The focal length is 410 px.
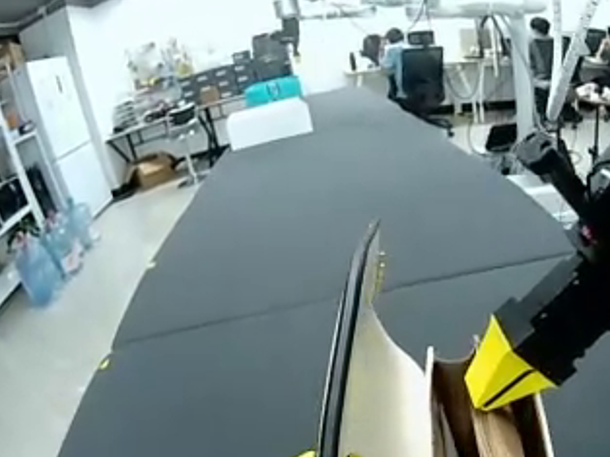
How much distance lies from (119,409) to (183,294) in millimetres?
228

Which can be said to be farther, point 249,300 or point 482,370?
point 249,300

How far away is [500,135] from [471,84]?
2985 millimetres

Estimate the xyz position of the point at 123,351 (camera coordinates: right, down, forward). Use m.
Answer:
(-0.251, 0.156, 0.506)

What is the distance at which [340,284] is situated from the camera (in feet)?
1.74

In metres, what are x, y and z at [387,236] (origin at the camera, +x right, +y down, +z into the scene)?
(0.127, 0.010, 0.628)

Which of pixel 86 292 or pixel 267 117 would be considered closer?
pixel 267 117

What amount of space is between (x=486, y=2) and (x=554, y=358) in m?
1.95

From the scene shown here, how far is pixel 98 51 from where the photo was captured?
4808 mm

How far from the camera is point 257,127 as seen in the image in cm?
152.8

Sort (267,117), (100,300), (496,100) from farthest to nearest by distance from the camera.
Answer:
(496,100) → (100,300) → (267,117)

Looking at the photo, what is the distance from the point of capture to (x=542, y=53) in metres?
2.07

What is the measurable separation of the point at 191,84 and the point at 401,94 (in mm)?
2591

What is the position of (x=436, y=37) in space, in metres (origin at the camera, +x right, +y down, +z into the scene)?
(1.557, -2.454, 4.593)

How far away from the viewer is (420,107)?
421.5 cm

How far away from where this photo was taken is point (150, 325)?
551mm

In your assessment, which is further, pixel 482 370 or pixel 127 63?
pixel 127 63

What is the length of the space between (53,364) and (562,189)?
100.61 inches

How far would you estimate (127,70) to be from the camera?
5123mm

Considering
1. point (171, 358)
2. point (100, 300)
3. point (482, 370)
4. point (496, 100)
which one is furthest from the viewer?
point (496, 100)

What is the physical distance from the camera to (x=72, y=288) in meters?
2.87

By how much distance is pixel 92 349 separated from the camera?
6.721ft

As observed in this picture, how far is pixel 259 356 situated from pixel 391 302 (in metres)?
0.17
